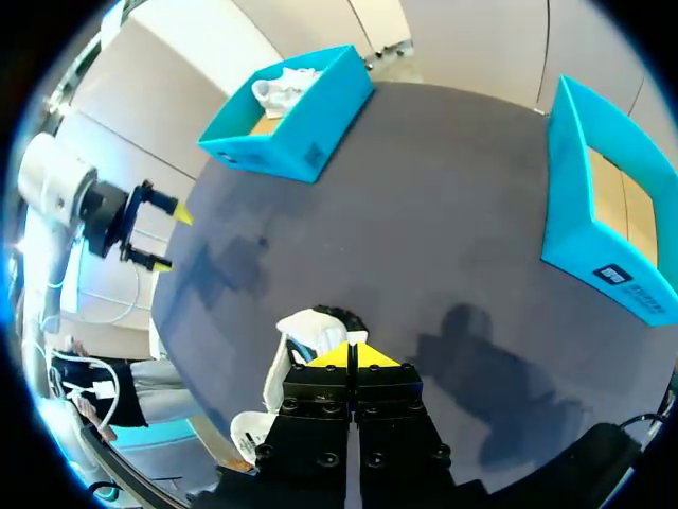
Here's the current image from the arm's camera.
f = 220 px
Input: Is the spot at pixel (375, 368) farther from the camera than the sneaker at (302, 339)? Yes or no?
Output: no
Input: What is the depth value of the spot at pixel (516, 154)? [inches]
Output: around 10.9 inches
Input: What depth does the camera see the spot at pixel (269, 171) at? [inches]
Output: around 17.3 inches
Input: What distance is the spot at pixel (415, 346) from the camera at? [inches]
Output: around 11.0 inches
